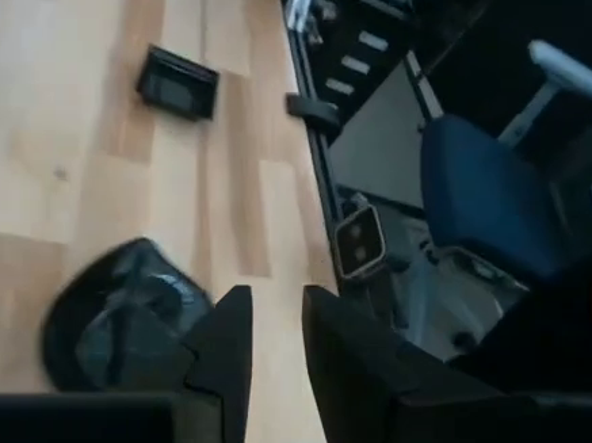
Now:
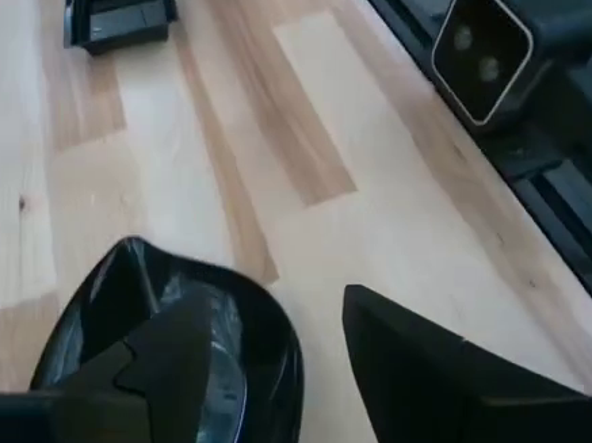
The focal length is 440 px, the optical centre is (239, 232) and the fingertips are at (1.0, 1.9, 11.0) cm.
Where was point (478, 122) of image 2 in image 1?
[344, 275]
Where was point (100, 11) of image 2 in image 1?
[160, 75]
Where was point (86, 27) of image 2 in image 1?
[145, 79]
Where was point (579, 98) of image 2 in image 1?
[390, 288]
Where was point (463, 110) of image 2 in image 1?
[340, 266]
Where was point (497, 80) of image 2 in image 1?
[362, 260]
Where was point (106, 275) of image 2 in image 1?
[135, 261]
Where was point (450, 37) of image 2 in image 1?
[349, 227]
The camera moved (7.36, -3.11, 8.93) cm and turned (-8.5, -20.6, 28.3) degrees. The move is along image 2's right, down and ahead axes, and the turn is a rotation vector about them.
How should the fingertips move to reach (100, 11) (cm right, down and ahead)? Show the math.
In image 1: (160, 75)
Lens distortion: small
With the camera's turn undone = (160, 75) rotated by (8.5, 20.6, -28.3) degrees = (230, 26)
Parallax in x = 230 − 100 = 130 px
Pixels from centre = 230 − 239 = -9 px
Depth = (focal length × move right − pixels from centre × move ahead) ÷ parallax = (440 × 7.36 − (-9) × 8.93) ÷ 130 = (3238.4 − (-80.37)) ÷ 130 = 3318.77 ÷ 130 = 25.5 cm
Right of the camera = (x − centre x) × depth ÷ focal length = (100 − 239) × 25.5 ÷ 440 = -8.1 cm
Down from the camera = (y − centre y) × depth ÷ focal length = (11 − 232) × 25.5 ÷ 440 = -12.8 cm
Offset = (right, down, depth) − fingertips = (-8.1, -12.8, 25.5) − (1.0, 1.9, 11.0) = (-9.1, -14.7, 14.5) cm
If I closed now, would that point be between the fingertips? no
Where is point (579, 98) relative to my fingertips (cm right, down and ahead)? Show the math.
In image 1: (390, 288)
Lens distortion: small, but there's too little parallax to triangulate reliably
Depth by eye ≈ 14.0 cm
Right of the camera ≈ 11.0 cm
Down from the camera ≈ -4.3 cm
Offset = (right, down, depth) − fingertips = (11.0, -4.3, 14.0) − (1.0, 1.9, 11.0) = (10.0, -6.2, 3.0) cm
If I closed now, would that point be between the fingertips? no
